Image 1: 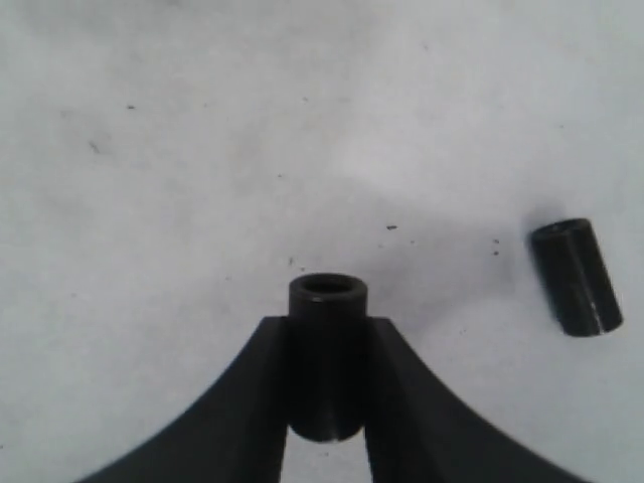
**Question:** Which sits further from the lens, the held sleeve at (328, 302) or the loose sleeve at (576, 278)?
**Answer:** The loose sleeve.

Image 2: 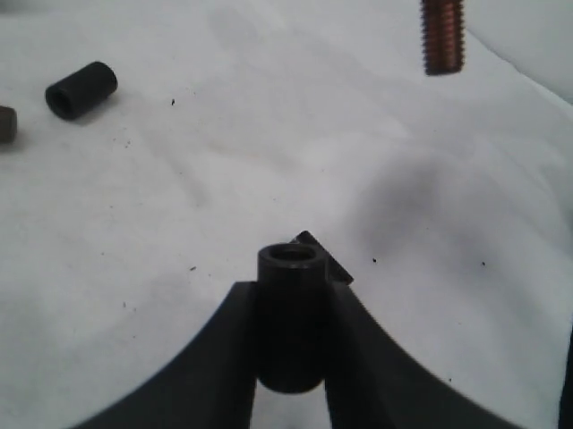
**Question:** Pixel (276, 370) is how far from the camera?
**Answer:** 108 mm.

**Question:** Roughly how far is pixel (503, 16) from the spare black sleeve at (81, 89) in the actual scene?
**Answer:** 539 mm.

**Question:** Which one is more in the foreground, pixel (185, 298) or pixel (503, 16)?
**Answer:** Pixel (185, 298).

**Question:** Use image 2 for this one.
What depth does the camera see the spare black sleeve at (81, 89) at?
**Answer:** 216 mm.

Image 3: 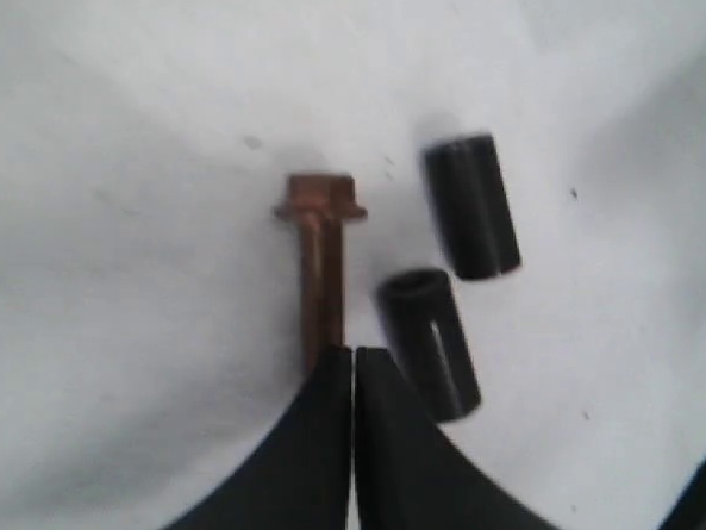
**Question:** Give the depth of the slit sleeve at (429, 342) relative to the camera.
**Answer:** 137 mm.

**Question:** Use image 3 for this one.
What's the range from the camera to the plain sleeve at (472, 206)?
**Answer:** 143 mm.

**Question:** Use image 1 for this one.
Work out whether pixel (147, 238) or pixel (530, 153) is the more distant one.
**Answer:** Pixel (530, 153).

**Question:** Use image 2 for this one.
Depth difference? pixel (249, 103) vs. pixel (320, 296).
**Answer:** 183 mm.

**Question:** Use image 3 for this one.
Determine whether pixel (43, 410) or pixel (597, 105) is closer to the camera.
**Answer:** Pixel (43, 410).

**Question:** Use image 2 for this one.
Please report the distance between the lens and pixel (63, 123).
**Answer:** 213 mm.

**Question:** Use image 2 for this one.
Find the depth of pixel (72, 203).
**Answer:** 190 mm.

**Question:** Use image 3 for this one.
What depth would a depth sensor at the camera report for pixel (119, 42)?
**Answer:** 104 mm.

